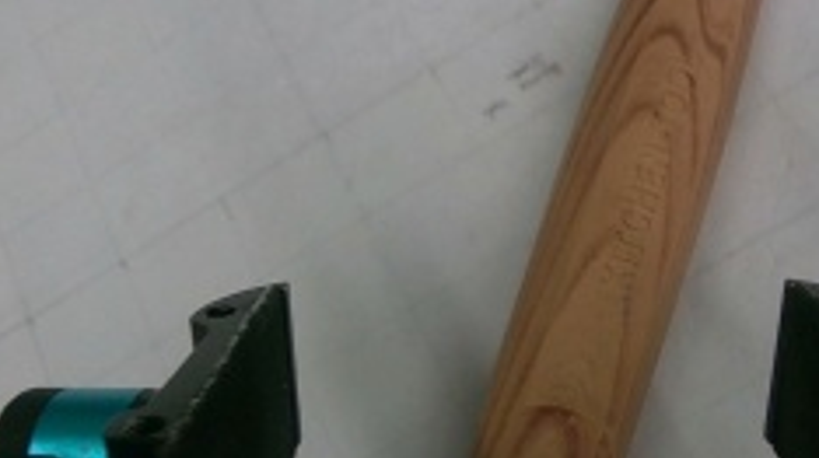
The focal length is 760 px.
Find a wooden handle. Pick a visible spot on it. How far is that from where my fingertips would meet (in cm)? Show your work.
Where the fingertips would meet: at (514, 347), depth ≈ 11.2 cm
Wooden handle: at (586, 330), depth ≈ 10.8 cm
Ahead = object depth - fingertip depth = 10.8 - 11.2 = -0.4 cm
Right of the fingertips ≈ 1.0 cm
Down from the fingertips ≈ -0.3 cm
Straight-line distance = √(ahead² + right² + down²) = √((-0.4)² + 1.0² + (-0.3)²) = 1.1 cm
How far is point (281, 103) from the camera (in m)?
0.147
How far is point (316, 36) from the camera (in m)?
0.148
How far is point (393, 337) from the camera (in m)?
0.131
